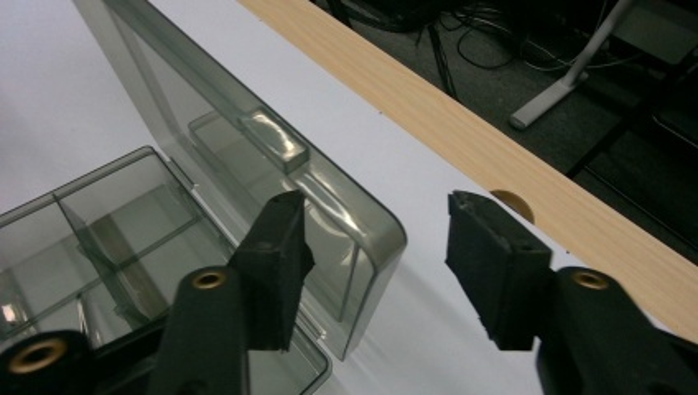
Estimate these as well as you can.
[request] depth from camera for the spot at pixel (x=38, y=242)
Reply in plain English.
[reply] The depth of the spot at pixel (x=38, y=242) is 9.4 inches.
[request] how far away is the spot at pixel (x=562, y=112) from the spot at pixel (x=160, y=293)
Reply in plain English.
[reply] Straight-line distance, the spot at pixel (x=160, y=293) to the spot at pixel (x=562, y=112): 60.0 inches.
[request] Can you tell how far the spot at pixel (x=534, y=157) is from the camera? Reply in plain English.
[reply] The distance between the lens and the spot at pixel (x=534, y=157) is 14.3 inches.
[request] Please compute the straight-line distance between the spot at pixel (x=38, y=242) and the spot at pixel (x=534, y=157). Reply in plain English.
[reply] A string stretched from the spot at pixel (x=38, y=242) to the spot at pixel (x=534, y=157) would measure 16.7 inches.
